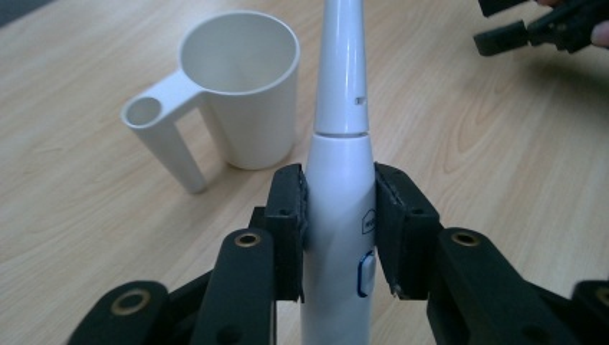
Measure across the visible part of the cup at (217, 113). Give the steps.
Actual span ≈ 12.1 cm
Edge pixels: (165, 166), (295, 36)
Apparent span = √((295 - 165)² + (166 - 36)²) = 184 px
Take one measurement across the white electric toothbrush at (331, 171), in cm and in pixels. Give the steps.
Actual span ≈ 2.0 cm
Edge pixels: (306, 171), (373, 173)
Apparent span = √((373 - 306)² + (173 - 171)²) = 67 px
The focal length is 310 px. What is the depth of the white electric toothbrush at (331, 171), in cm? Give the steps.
Depth = focal length · actual span / apparent span = 310 · 2.0 / 67 = 9.3 cm
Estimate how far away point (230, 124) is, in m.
0.20
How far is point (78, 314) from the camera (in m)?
0.21
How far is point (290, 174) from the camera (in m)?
0.10
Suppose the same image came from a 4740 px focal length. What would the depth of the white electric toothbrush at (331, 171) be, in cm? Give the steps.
Depth = focal length · actual span / apparent span = 4740 · 2.0 / 67 = 141.5 cm
